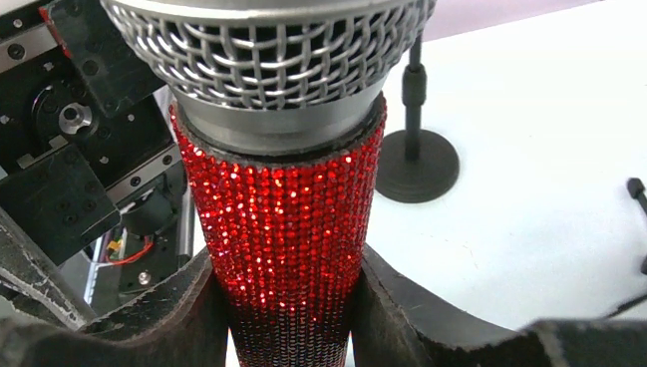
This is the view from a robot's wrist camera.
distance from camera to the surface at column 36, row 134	17.2 cm
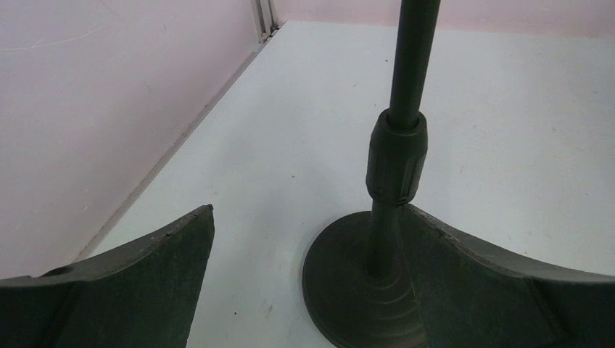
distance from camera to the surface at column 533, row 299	6.0 cm
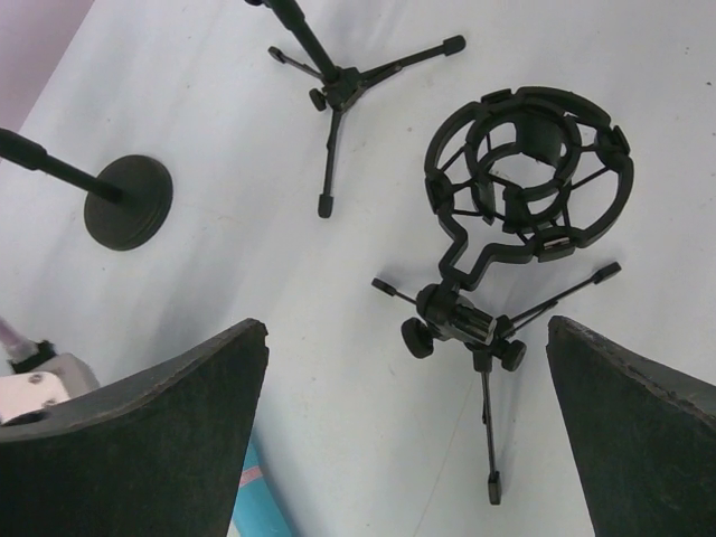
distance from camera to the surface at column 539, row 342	36.3 cm
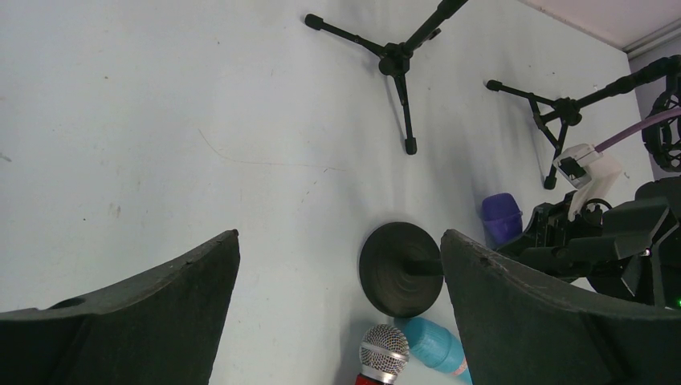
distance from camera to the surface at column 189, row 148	33.8 cm
